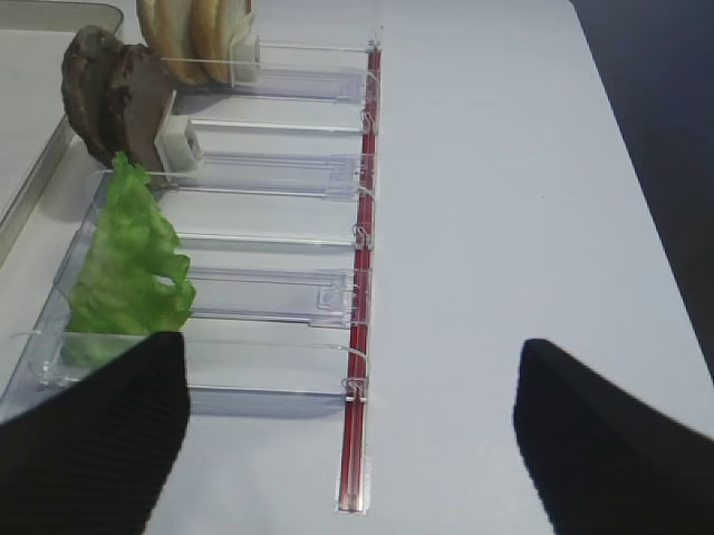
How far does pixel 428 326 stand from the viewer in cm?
32.9

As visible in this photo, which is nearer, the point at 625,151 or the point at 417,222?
the point at 417,222

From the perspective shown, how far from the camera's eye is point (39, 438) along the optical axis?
0.242ft

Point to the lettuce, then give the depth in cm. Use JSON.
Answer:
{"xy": [128, 269], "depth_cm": 27.4}

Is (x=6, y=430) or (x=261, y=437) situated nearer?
(x=6, y=430)

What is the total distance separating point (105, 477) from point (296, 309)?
24.8cm

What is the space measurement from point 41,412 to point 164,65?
376 millimetres

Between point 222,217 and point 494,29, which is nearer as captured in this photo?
point 222,217

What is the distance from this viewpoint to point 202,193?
390 mm

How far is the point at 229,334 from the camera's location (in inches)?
12.68

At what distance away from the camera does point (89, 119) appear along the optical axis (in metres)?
0.32

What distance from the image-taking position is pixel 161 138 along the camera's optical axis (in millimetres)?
360

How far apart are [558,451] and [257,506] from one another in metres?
0.20

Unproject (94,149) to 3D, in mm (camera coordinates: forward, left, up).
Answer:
(334, 162, 61)

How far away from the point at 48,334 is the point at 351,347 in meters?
0.17

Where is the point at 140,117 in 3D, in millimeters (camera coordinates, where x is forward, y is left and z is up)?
(346, 139, 84)

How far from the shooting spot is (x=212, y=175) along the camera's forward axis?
1.317 feet

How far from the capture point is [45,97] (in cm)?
44.5
